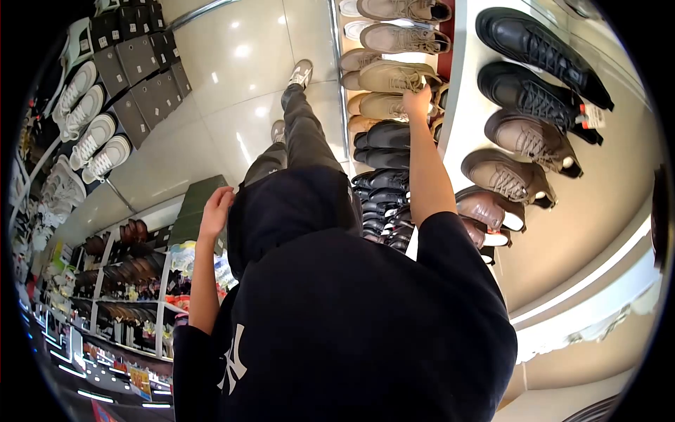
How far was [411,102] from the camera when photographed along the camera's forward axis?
44.5 cm

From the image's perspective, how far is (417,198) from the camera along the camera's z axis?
1.135 ft

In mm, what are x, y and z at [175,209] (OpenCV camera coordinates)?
(-1123, -59, 1163)

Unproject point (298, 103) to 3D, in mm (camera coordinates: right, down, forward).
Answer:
(-180, -508, 847)

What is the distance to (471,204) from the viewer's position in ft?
1.681

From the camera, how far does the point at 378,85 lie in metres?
0.570

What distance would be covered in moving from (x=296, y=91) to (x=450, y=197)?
0.853 metres

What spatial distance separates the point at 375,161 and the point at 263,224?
54.6 cm

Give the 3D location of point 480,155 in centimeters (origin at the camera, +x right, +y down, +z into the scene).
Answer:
(32.1, -14.2, 40.0)

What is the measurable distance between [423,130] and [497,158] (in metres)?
0.192

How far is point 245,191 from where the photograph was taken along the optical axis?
52.8 cm

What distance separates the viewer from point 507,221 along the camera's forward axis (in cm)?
47.5

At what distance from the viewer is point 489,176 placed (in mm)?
403

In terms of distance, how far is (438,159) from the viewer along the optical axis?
1.268 ft

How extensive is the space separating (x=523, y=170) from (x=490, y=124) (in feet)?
0.563

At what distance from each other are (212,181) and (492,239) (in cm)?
155.9

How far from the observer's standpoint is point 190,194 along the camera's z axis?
124.3cm

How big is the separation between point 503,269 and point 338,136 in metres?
1.198
